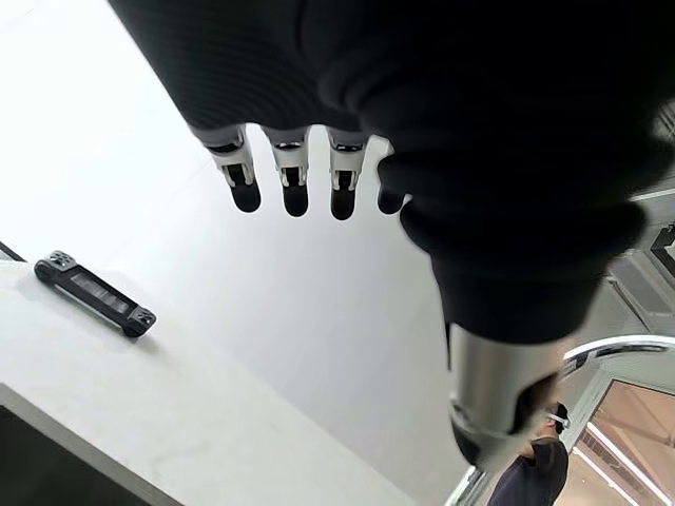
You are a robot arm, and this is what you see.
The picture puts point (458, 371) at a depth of 3.6 inches.
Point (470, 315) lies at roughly 3.0 inches from the camera.
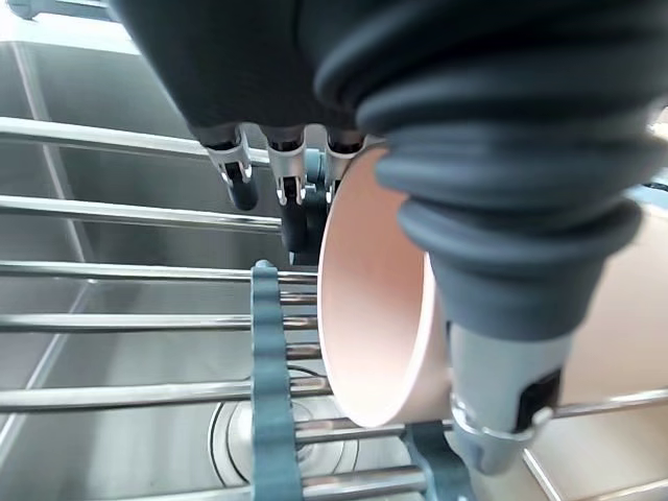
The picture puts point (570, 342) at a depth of 2.7 inches.
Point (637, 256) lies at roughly 3.7 inches from the camera.
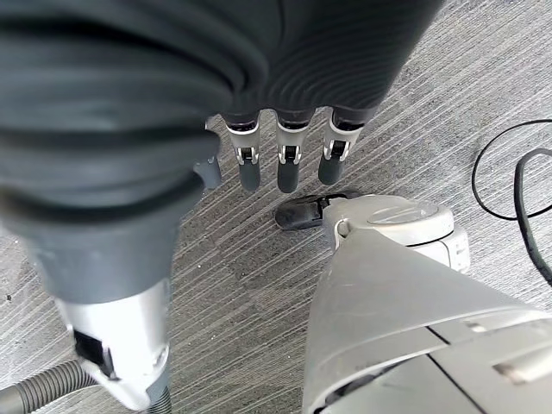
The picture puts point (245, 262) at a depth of 25.6 inches.
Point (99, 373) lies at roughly 2.7 inches from the camera.
